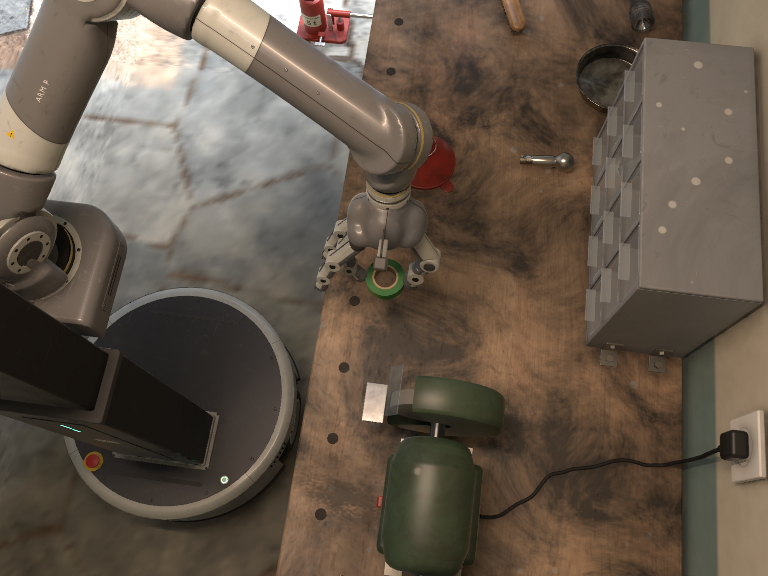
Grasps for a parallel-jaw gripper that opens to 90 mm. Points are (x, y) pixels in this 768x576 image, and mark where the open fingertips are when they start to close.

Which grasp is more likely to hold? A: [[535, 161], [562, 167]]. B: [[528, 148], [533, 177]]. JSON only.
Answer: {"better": "B", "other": "too_narrow"}

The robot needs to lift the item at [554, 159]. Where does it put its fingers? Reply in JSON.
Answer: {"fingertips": [[548, 152], [549, 176]]}

